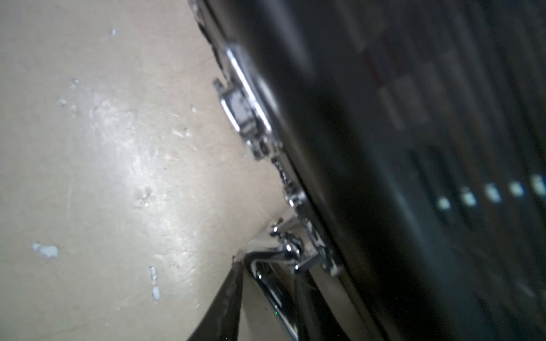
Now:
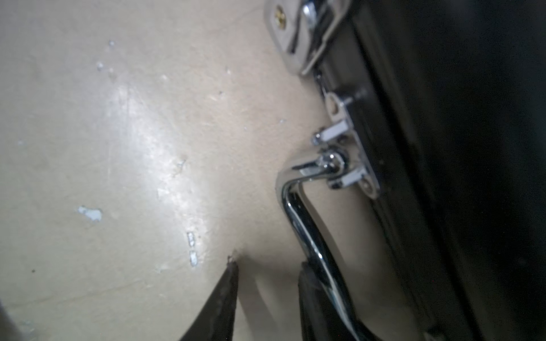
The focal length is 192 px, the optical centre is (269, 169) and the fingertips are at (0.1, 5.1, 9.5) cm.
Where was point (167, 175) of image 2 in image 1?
[130, 209]
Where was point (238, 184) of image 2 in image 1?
[203, 216]
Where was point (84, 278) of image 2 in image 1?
[35, 319]
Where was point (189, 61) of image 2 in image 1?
[155, 99]
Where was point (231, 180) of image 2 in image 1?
[196, 213]
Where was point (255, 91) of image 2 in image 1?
[219, 127]
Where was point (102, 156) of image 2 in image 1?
[62, 190]
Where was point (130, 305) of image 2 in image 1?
out of view
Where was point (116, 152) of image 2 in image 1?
[77, 187]
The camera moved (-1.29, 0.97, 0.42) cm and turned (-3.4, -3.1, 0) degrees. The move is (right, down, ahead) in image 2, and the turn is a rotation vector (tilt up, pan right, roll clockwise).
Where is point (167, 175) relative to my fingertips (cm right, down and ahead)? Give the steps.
In image 1: (130, 209)
Lens distortion: small, but non-square pixels can throw off triangulation
Depth ≈ 9.4 cm
Right of the camera = (x − centre x) × depth / focal length = (167 − 269) × 9.4 / 192 = -5.0 cm
Down from the camera = (y − centre y) × depth / focal length = (175 − 169) × 9.4 / 192 = 0.3 cm
From the fingertips = (right, down, depth) − fingertips = (-5.0, 0.3, 9.4) − (0.1, 5.1, 9.5) = (-5.1, -4.8, -0.1) cm
Is that point where the fingertips would close? no
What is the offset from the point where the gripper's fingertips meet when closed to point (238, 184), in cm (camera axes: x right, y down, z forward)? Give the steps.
In image 1: (203, 216)
Lens distortion: small
Without the rotation = (203, 216) rotated by (3.4, 3.1, 0) degrees = (215, 203)
Shift in x = 215 − 238 = -23 px
Pixels from centre = 215 − 269 = -54 px
Depth = (focal length × move right − pixels from centre × move ahead) / shift = (192 × (-1.29) − (-54) × 0.42) / (-23) = (-247.68 − (-22.68)) / (-23) = -225 / (-23) = 9.8 cm
Right of the camera = (x − centre x) × depth / focal length = (238 − 269) × 9.8 / 192 = -1.6 cm
Down from the camera = (y − centre y) × depth / focal length = (184 − 169) × 9.8 / 192 = 0.8 cm
From the fingertips = (right, down, depth) − fingertips = (-1.6, 0.8, 9.8) − (0.1, 5.1, 9.5) = (-1.7, -4.3, 0.3) cm
Is that point where the fingertips would close? no
